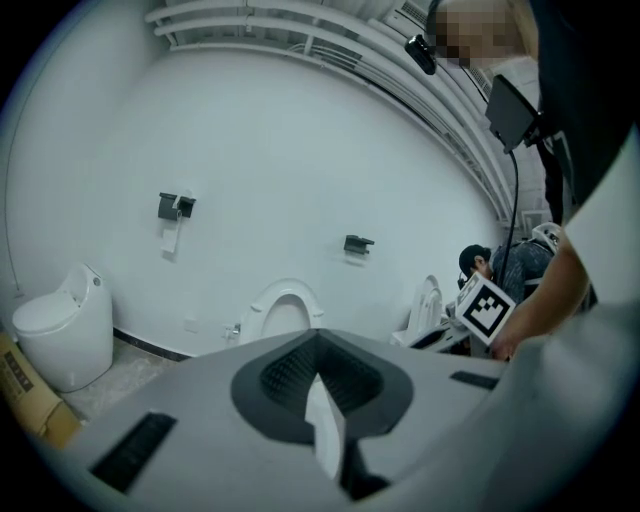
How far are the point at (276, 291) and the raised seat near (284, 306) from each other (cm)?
9.2 cm

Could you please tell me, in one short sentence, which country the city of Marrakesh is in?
Marrakesh is in Morocco.

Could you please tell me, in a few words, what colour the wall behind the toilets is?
White or pale grey

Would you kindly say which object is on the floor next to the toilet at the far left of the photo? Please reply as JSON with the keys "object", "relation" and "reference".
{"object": "cardboard box", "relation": "next to", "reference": "toilet at the far left"}

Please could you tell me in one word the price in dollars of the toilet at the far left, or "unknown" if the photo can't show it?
Unknown

